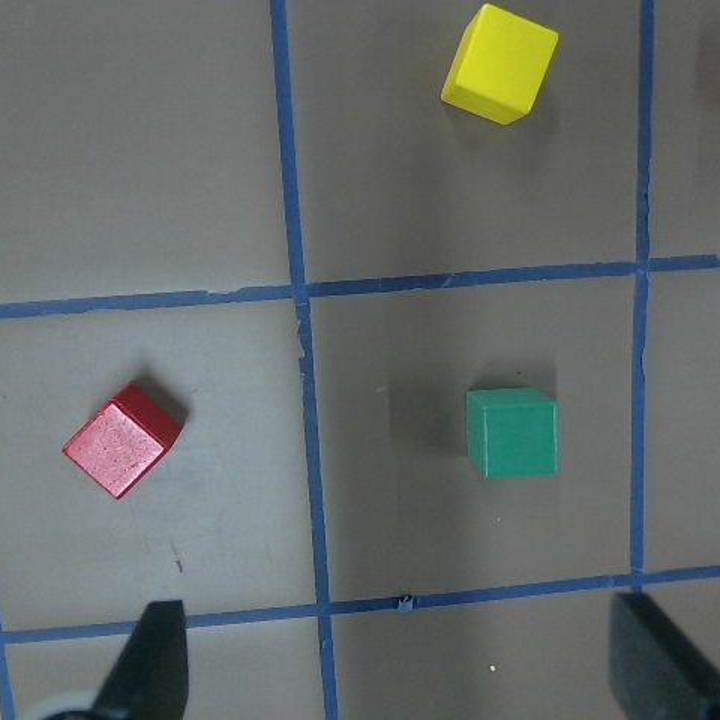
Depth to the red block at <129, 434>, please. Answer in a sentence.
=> The depth of the red block at <129, 434> is 43.9cm.
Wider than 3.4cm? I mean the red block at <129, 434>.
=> Yes.
